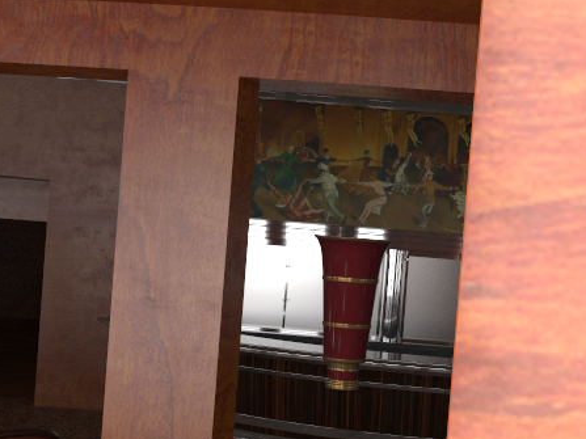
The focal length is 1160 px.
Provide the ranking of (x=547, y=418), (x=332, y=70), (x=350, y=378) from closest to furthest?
(x=547, y=418) < (x=332, y=70) < (x=350, y=378)

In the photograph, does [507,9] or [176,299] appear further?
[176,299]

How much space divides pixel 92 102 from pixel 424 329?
4.40 meters

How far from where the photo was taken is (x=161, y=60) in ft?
11.6

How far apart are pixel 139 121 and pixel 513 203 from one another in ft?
8.92

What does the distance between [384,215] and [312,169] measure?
95 centimetres

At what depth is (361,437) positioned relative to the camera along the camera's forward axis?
398 inches

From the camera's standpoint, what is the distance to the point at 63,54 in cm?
362

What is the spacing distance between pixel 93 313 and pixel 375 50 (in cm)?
984

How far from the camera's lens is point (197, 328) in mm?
3494

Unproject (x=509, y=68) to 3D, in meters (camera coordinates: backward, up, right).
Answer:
(-0.93, 0.12, 0.17)

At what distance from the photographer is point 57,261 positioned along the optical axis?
12.9 metres

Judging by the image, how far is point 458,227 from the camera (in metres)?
12.9

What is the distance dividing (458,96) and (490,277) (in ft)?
8.56

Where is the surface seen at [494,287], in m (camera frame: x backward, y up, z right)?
(-0.92, -0.05, 0.16)

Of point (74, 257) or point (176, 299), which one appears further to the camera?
point (74, 257)

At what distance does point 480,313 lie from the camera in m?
0.92

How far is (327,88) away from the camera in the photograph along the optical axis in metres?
3.58

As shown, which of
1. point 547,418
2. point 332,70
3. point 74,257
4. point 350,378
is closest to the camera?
point 547,418

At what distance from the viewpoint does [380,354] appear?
10.3 metres

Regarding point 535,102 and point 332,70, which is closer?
point 535,102

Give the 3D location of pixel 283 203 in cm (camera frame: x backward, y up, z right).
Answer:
(-1301, 17, -9)

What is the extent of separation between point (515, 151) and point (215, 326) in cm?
262
